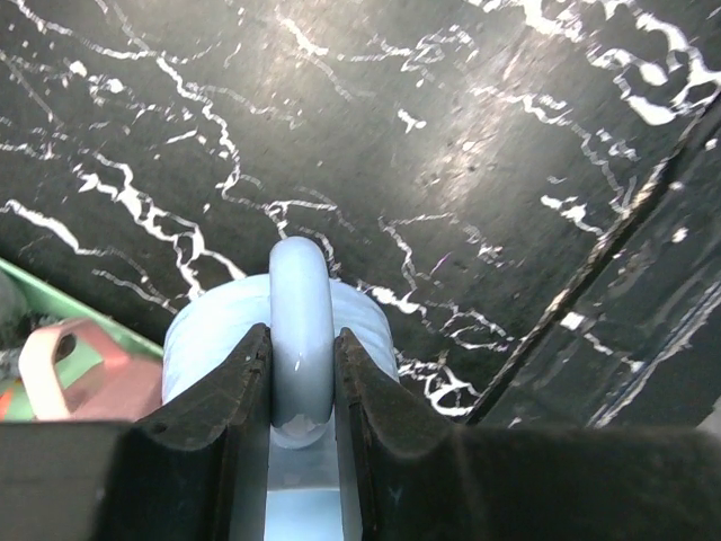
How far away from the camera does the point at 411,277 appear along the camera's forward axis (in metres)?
0.295

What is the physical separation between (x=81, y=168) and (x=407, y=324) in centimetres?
21.3

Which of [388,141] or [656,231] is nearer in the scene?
[388,141]

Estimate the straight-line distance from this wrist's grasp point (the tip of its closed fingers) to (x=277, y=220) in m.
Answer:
0.144

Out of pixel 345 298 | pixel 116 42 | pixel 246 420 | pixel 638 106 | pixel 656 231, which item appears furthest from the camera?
pixel 656 231

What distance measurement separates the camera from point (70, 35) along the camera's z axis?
246 mm

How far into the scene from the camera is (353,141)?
271 mm

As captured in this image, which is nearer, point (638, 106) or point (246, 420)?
point (246, 420)

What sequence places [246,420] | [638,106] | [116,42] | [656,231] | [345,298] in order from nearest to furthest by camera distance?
1. [246,420]
2. [345,298]
3. [116,42]
4. [638,106]
5. [656,231]

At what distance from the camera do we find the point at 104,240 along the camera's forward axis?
279 mm

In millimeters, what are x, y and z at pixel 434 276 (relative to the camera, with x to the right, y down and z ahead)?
(43, 4, 295)

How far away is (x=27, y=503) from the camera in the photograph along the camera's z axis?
1.11 inches

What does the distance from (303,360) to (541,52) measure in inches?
8.84

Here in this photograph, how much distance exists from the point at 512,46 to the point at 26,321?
0.304m

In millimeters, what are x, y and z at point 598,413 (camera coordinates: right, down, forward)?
(153, 92, 329)

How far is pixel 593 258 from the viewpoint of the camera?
298 millimetres

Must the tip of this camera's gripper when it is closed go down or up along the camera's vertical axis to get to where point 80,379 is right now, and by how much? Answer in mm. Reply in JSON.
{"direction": "down", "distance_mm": 39}

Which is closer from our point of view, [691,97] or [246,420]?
[246,420]

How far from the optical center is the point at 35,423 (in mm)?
32

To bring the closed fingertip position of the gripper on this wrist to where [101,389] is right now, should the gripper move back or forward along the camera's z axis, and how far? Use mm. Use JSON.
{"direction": "forward", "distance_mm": 84}

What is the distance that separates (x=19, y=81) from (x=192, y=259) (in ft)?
0.446

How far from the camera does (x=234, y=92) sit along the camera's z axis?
0.260 meters

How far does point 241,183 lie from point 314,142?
47 millimetres

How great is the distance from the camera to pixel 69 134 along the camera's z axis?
26.0 cm

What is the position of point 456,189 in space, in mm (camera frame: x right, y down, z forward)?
(53, -45, 282)

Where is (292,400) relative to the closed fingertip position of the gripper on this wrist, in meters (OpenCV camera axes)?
(0.001, 0.013, -0.029)

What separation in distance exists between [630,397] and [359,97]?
0.250 m
